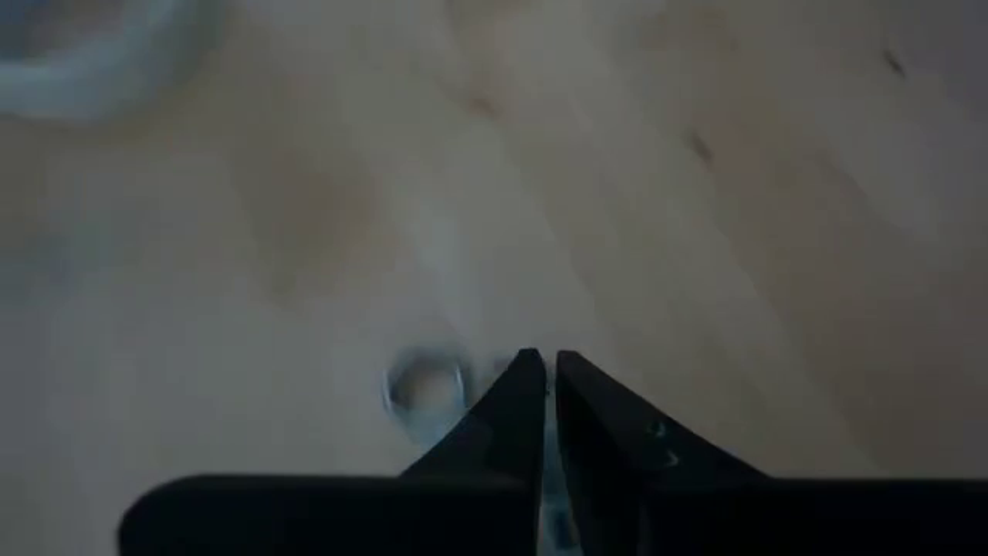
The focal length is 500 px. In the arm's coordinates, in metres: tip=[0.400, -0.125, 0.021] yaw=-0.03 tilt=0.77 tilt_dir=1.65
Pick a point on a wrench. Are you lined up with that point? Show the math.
Wrench: pixel (420, 383)
Where the gripper would land if lowered vertically: (546, 385)
Gap right in the picture: about -0.033 m
Gap up in the picture: about 0.001 m
Picture right, in the arm's axes = (cos(yaw), sin(yaw)) = (cos(-0.03), sin(-0.03)) = (1.000, -0.030)
Picture up, in the arm's axes = (-sin(yaw), cos(yaw)) = (0.030, 1.000)
Move = gap right * picture right + gap up * picture up = -0.033 * (1.000, -0.030) + 0.001 * (0.030, 1.000) = (-0.033, 0.002) m
New position = tip + move = (0.400, -0.125) + (-0.033, 0.002) = (0.367, -0.123) m
Length of the move = sqrt((-0.033)^2 + 0.002^2) = 0.033 m
Lined up (within 0.02 m)? 0.033 >= 0.02, so no
